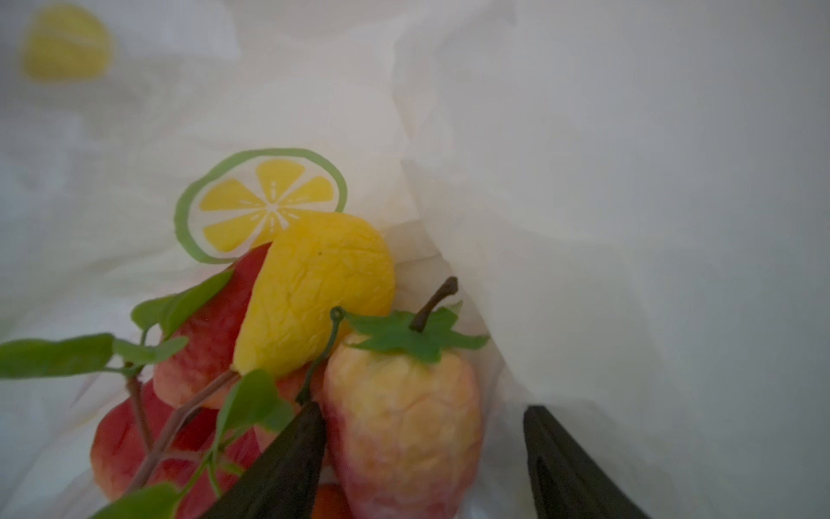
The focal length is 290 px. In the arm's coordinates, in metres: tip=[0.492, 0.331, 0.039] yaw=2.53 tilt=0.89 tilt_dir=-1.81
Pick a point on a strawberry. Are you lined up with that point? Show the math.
Strawberry: pixel (400, 431)
Spot straight below the gripper: (419, 418)
Error right in the picture ≈ 0.003 m
Error up in the picture ≈ 0.001 m
Picture right, in the arm's axes = (cos(yaw), sin(yaw)) = (cos(2.53), sin(2.53)) = (-0.819, 0.574)
Picture up, in the arm's axes = (-sin(yaw), cos(yaw)) = (-0.574, -0.819)
Move = error right × picture right + error up × picture up = 0.003 × (-0.819, 0.574) + 0.001 × (-0.574, -0.819) = (-0.003, 0.001) m
Target = tip + move = (0.492, 0.331) + (-0.003, 0.001) = (0.489, 0.332) m
Length of the move = √((-0.003)² + 0.001²) = 0.003 m
Lined up (within 0.02 m)? 0.003 < 0.02, so yes
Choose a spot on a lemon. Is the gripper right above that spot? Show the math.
Lemon: pixel (314, 293)
Spot straight below the gripper: (419, 418)
Error right in the picture ≈ -0.026 m
Error up in the picture ≈ 0.037 m
Picture right, in the arm's axes = (cos(yaw), sin(yaw)) = (cos(2.53), sin(2.53)) = (-0.819, 0.574)
Picture up, in the arm's axes = (-sin(yaw), cos(yaw)) = (-0.574, -0.819)
Move = error right × picture right + error up × picture up = -0.026 × (-0.819, 0.574) + 0.037 × (-0.574, -0.819) = (0.000, -0.045) m
Target = tip + move = (0.492, 0.331) + (0.000, -0.045) = (0.492, 0.286) m
Length of the move = √(0.000² + (-0.045)²) = 0.045 m
Lined up (within 0.02 m)? 0.045 ≥ 0.02, so no
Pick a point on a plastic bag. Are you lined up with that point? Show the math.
Plastic bag: pixel (606, 180)
Spot straight below the gripper: (419, 418)
Error right in the picture ≈ 0.070 m
Error up in the picture ≈ 0.080 m
Picture right, in the arm's axes = (cos(yaw), sin(yaw)) = (cos(2.53), sin(2.53)) = (-0.819, 0.574)
Picture up, in the arm's axes = (-sin(yaw), cos(yaw)) = (-0.574, -0.819)
Move = error right × picture right + error up × picture up = 0.070 × (-0.819, 0.574) + 0.080 × (-0.574, -0.819) = (-0.103, -0.025) m
Target = tip + move = (0.492, 0.331) + (-0.103, -0.025) = (0.389, 0.306) m
Length of the move = √((-0.103)² + (-0.025)²) = 0.106 m
Lined up (within 0.02 m)? 0.106 ≥ 0.02, so no
